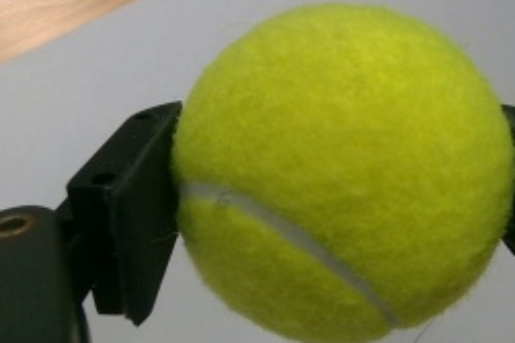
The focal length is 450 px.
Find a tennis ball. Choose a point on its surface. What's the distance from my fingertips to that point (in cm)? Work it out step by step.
Where the fingertips would meet: at (325, 153), depth ≈ 10.8 cm
Tennis ball: at (343, 148), depth ≈ 7.2 cm
Ahead = object depth - fingertip depth = 7.2 - 10.8 = -3.6 cm
Right of the fingertips ≈ 0.1 cm
Down from the fingertips ≈ 0.1 cm
Straight-line distance = √(ahead² + right² + down²) = √((-3.6)² + 0.1² + 0.1²) = 3.6 cm
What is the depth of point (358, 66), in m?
0.075
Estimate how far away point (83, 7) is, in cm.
36.2
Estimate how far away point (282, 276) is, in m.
0.079
